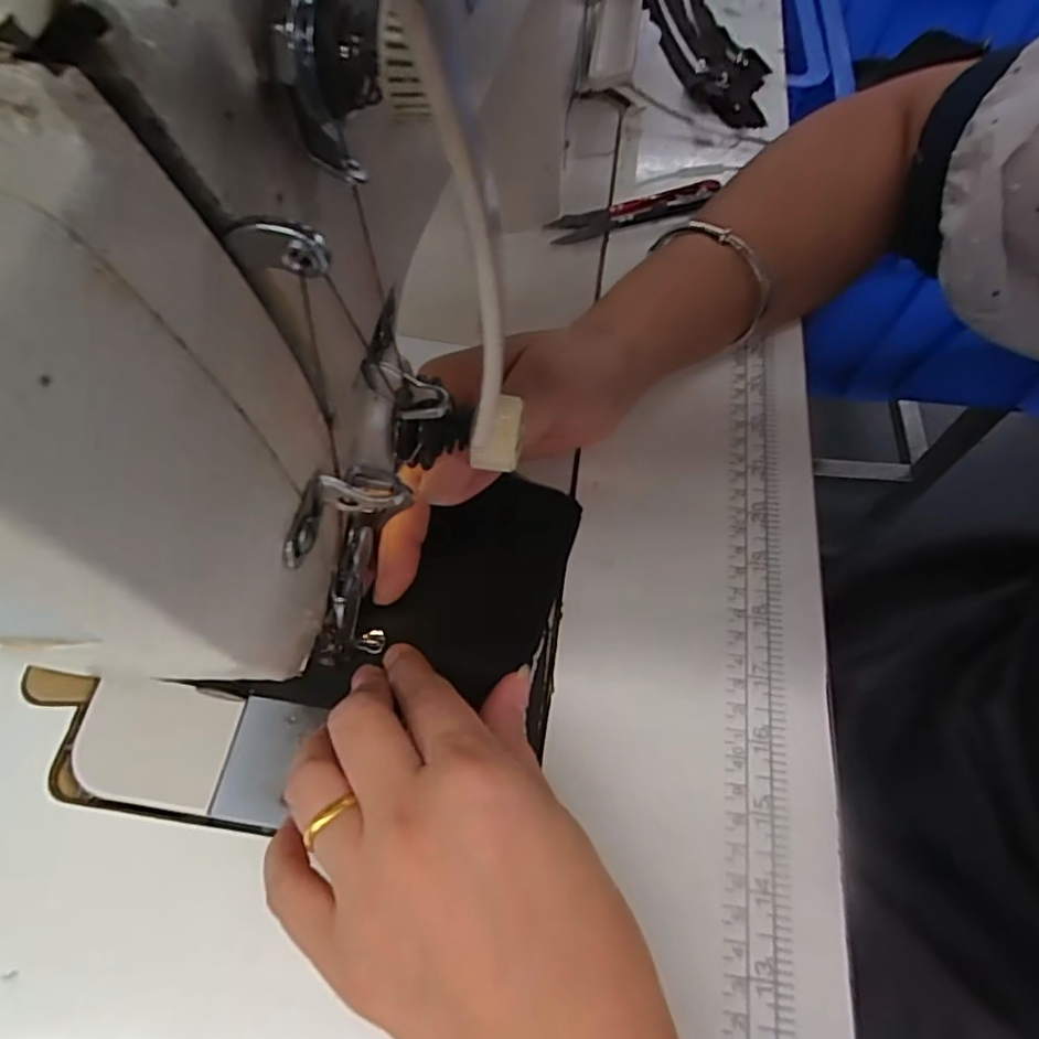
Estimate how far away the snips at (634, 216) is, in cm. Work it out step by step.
Opposite edges: (549, 229), (721, 185)
Physical span ≈ 11.0 cm
Span in the image = √((721 - 549)² + (229 - 185)²) = 178 px
Focal length ≈ 640 px
Distance from the camera = focal length · physical span / span in the image = 640 · 11.0 / 178 = 39.6 cm
